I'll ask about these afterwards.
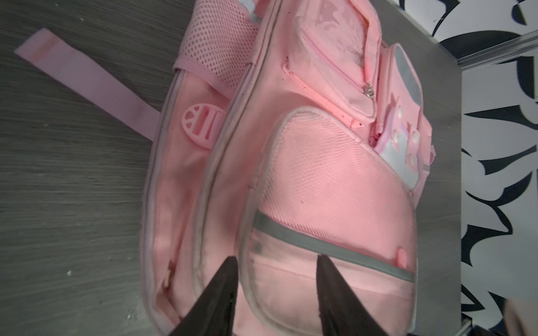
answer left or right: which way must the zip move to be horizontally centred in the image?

left

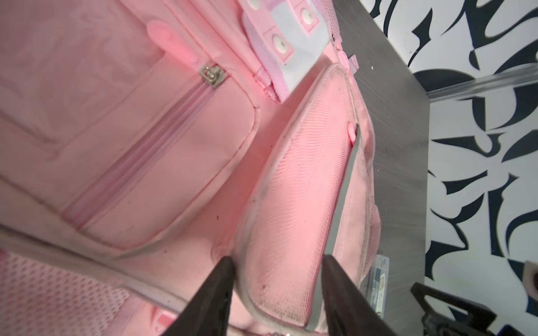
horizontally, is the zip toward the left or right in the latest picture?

left

